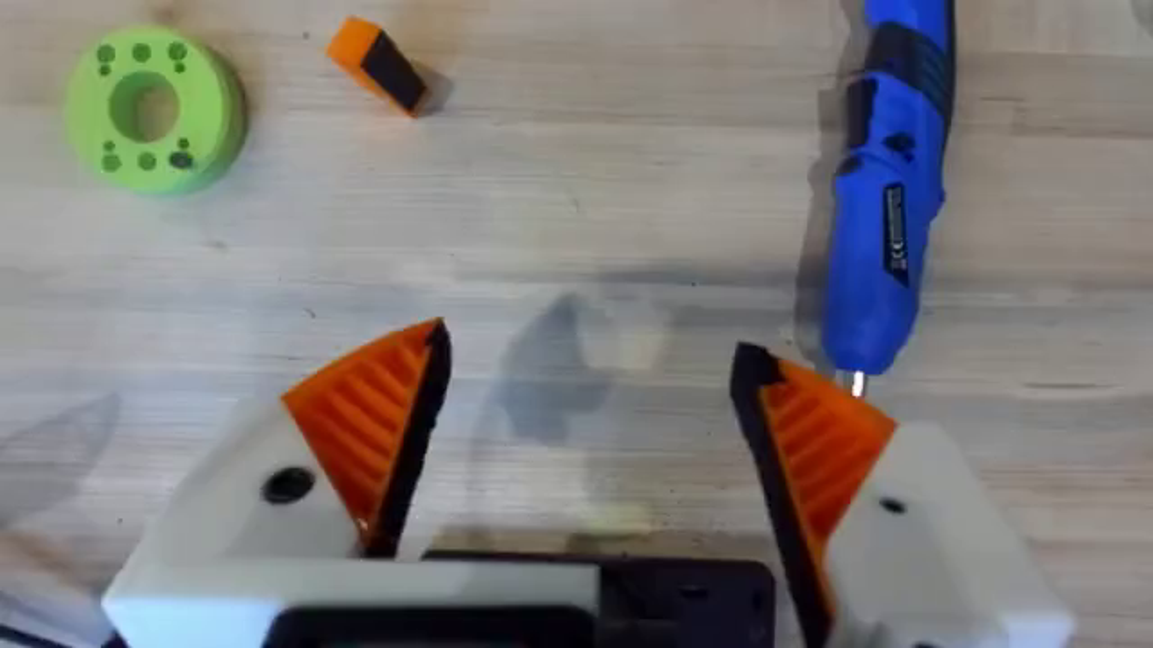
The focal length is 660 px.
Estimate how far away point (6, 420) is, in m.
0.374
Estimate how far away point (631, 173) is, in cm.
36.6
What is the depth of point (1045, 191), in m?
0.364
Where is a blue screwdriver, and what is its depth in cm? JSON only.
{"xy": [898, 96], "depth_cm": 32.8}
